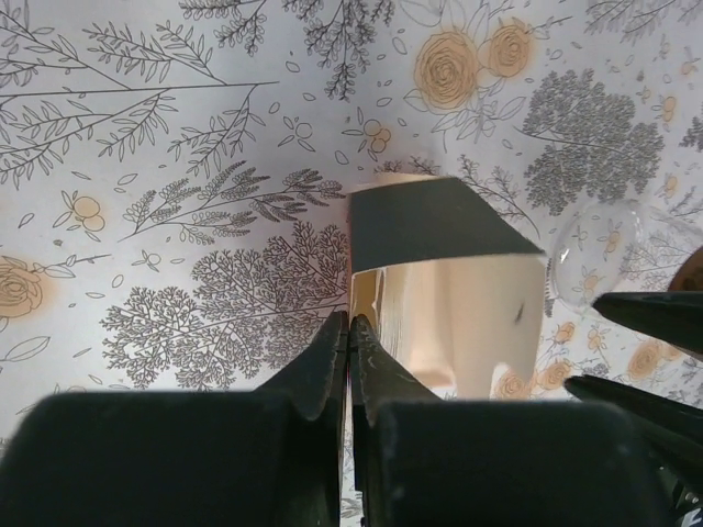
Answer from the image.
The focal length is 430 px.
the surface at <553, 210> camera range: 29 cm.
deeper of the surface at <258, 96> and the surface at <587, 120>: The surface at <587, 120>.
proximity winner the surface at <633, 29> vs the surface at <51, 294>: The surface at <51, 294>.
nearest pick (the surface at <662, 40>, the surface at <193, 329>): The surface at <193, 329>.
